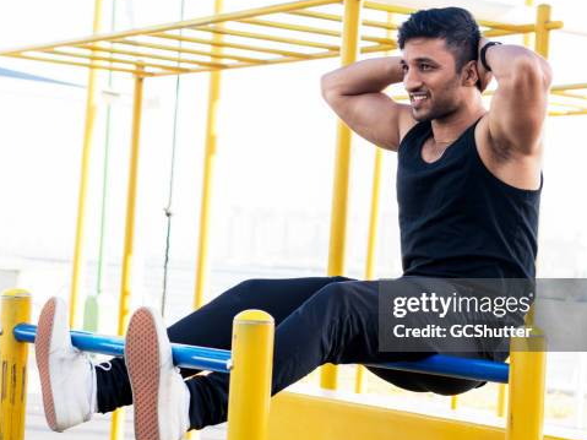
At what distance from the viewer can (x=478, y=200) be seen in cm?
471

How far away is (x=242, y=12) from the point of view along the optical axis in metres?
5.96

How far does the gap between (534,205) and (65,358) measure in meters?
1.23

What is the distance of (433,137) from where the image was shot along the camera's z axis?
5.09 meters

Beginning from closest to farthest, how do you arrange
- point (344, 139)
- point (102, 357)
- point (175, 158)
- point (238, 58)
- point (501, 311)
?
point (501, 311) < point (344, 139) < point (238, 58) < point (175, 158) < point (102, 357)

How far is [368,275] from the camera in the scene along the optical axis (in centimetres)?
920

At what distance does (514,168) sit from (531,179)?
0.20 ft

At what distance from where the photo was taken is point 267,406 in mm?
3747

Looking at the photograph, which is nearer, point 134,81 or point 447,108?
point 447,108

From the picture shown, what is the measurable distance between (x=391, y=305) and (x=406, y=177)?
2.17 feet

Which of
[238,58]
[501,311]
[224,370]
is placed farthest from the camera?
[238,58]

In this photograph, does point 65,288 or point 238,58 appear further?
point 65,288

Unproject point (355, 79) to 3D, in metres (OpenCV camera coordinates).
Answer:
(0.17, -0.39, 5.58)

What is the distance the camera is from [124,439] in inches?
427

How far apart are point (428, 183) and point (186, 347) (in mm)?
1110

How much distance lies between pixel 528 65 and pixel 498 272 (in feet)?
1.86

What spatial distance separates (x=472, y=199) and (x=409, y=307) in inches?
14.8

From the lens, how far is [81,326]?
43.2 ft

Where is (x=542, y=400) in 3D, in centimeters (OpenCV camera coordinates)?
(48, 35, 389)

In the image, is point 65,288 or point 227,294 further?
point 65,288

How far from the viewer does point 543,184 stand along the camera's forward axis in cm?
494

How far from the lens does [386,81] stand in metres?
5.54

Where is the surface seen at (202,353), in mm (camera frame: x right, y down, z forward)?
(-176, 260, 3922)
